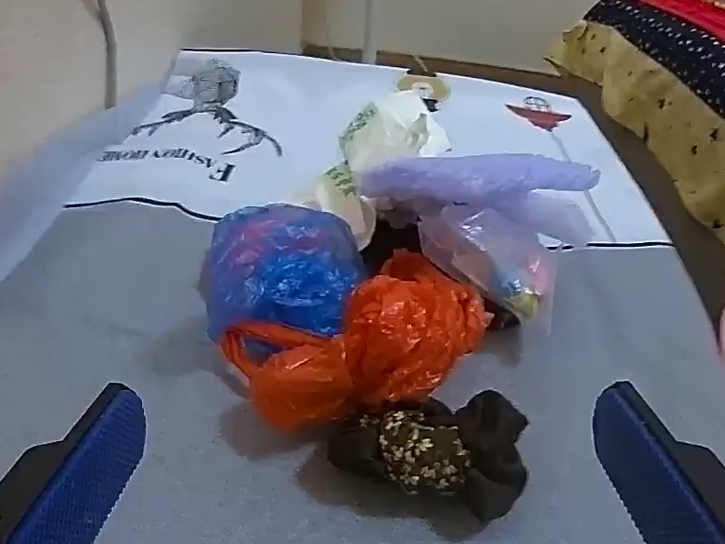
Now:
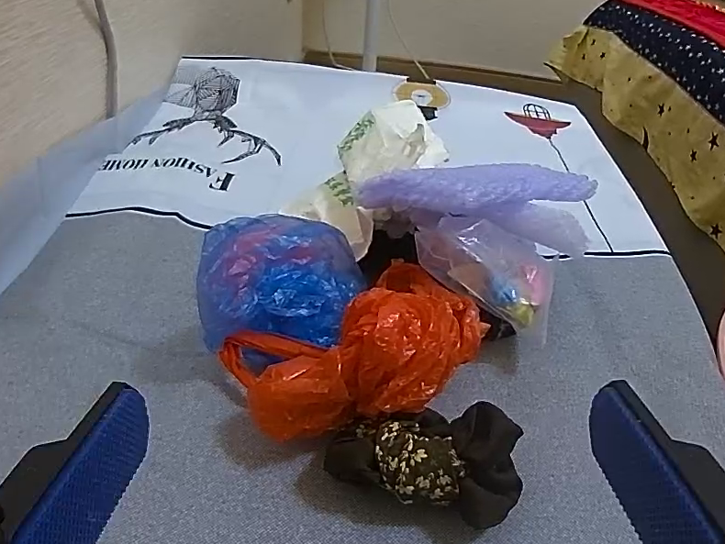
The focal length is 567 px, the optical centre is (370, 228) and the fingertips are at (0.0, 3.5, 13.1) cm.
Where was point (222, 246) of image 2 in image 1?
[230, 236]
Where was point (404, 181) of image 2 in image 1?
[408, 169]
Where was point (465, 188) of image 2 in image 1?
[470, 177]
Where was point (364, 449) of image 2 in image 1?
[368, 438]
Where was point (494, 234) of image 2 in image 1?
[498, 223]
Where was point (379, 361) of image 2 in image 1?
[383, 350]
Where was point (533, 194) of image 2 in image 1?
[537, 183]
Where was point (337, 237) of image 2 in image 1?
[341, 226]
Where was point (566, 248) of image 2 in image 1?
[570, 238]
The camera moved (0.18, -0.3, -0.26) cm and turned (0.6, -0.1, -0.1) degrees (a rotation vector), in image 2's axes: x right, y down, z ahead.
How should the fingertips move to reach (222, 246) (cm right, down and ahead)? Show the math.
Same point in image 1: (230, 236)
Lens distortion: small
Corrected for the turn = (230, 236) rotated by (-0.6, 0.1, 0.1) degrees = (231, 242)
Parallax in x = 231 - 222 = 9 px, too small to triangulate
Estimated depth ≈ 26.6 cm
Right of the camera ≈ -7.1 cm
Down from the camera ≈ 0.8 cm
From the fingertips = (right, down, depth) - fingertips = (-7.1, 0.8, 26.6) - (0.0, 3.5, 13.1) = (-7.1, -2.7, 13.5) cm
Between the fingers? no
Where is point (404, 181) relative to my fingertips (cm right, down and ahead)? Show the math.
Same point in image 1: (408, 169)
Lens distortion: small
Corrected for the turn = (408, 169) rotated by (-0.6, 0.1, 0.1) degrees = (409, 175)
Parallax in y = 175 - 181 = -6 px, too small to triangulate
Estimated depth ≈ 31.7 cm
Right of the camera = (x - centre x) × depth / focal length = (404 - 370) × 31.7 / 567 = 1.9 cm
Down from the camera = (y - centre y) × depth / focal length = (181 - 228) × 31.7 / 567 = -2.6 cm
From the fingertips = (right, down, depth) - fingertips = (1.9, -2.6, 31.7) - (0.0, 3.5, 13.1) = (1.9, -6.1, 18.6) cm
Between the fingers? no
